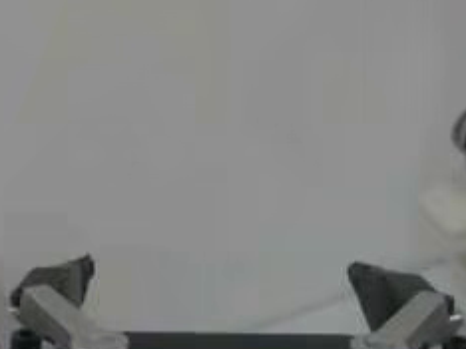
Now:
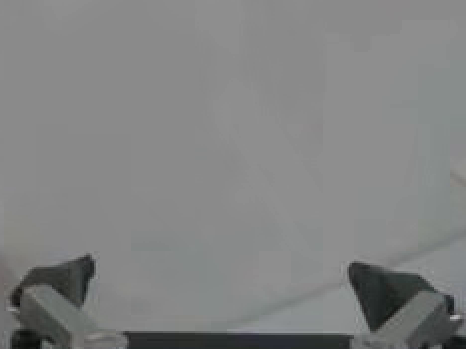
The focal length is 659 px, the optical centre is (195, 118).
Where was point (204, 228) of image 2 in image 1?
[185, 247]
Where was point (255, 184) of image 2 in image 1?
[237, 206]
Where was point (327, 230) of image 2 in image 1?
[306, 253]
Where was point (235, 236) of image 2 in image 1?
[216, 256]
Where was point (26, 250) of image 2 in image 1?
[10, 263]
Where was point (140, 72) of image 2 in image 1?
[127, 93]
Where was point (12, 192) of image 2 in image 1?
out of view
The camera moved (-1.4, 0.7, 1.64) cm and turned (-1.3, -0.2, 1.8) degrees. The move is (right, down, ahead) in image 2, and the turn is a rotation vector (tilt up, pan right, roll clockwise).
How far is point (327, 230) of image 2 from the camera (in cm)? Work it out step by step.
Same point in image 1: (306, 253)
Lens distortion: small
Without the rotation = (306, 253) rotated by (1.3, 0.2, -1.8) degrees = (312, 234)
Disparity in x = 312 - 327 = -15 px
Pixels from centre = 312 - 195 = 117 px
Depth = (focal length * move right - pixels from centre * move ahead) / disparity = (659 * (-1.4) - 117 * 1.64) / (-15) = (-922.6 - 191.88) / (-15) = -1114.48 / (-15) = 74.3 cm
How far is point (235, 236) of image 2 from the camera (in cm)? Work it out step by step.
Same point in image 1: (216, 256)
Lens distortion: small
Without the rotation = (216, 256) rotated by (1.3, 0.2, -1.8) degrees = (222, 240)
Disparity in x = 222 - 235 = -13 px
Pixels from centre = 222 - 195 = 27 px
Depth = (focal length * move right - pixels from centre * move ahead) / disparity = (659 * (-1.4) - 27 * 1.64) / (-13) = (-922.6 - 44.28) / (-13) = -966.88 / (-13) = 74.4 cm
